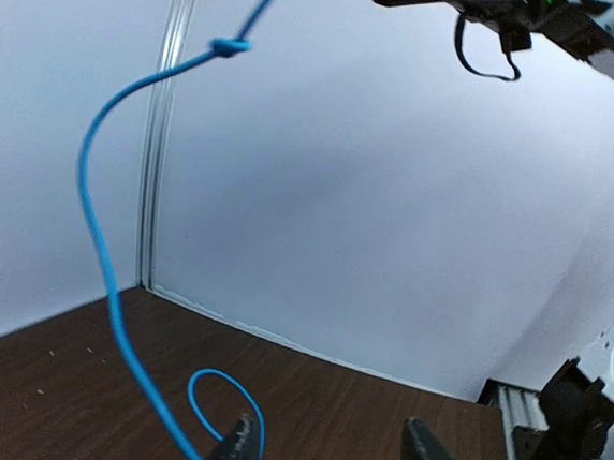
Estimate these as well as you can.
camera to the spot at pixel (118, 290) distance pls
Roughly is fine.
Looks like 67 cm.
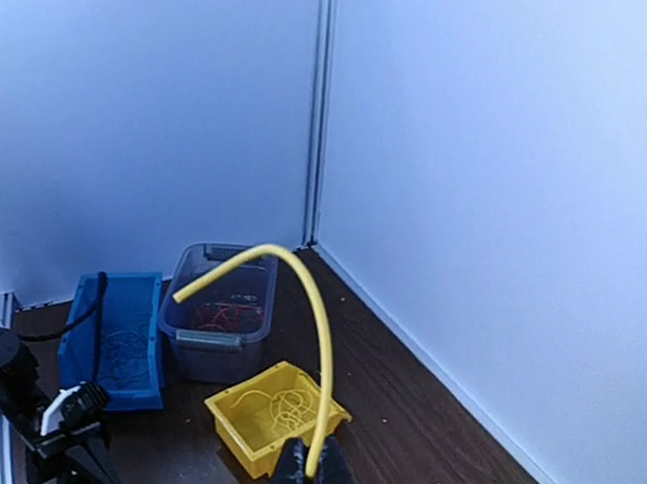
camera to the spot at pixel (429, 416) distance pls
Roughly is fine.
Looks like 68 cm.
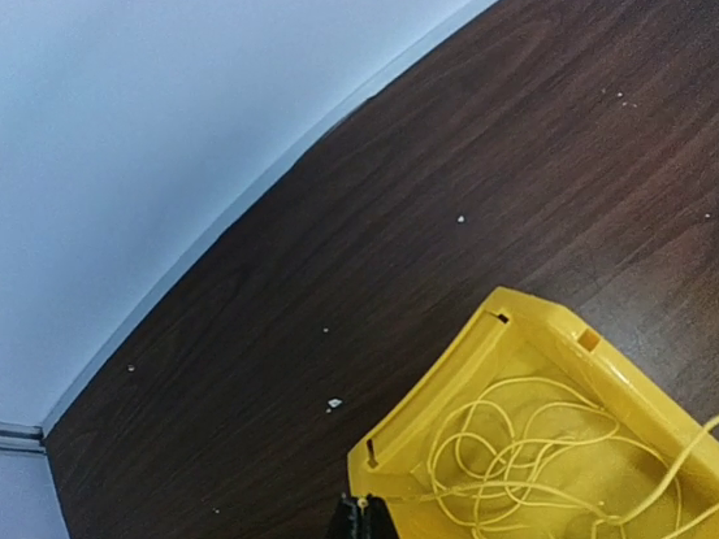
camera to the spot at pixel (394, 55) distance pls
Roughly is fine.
Looks like 35 cm.
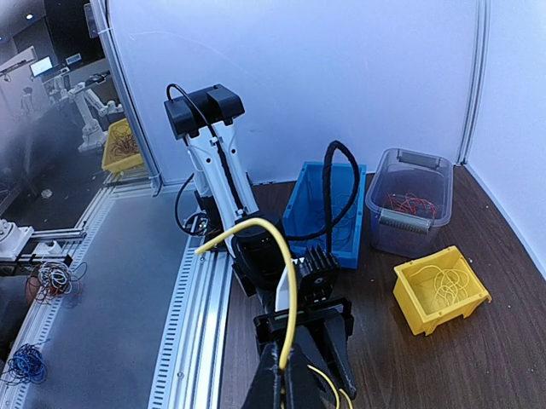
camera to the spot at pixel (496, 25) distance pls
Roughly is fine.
Looks like 51 cm.
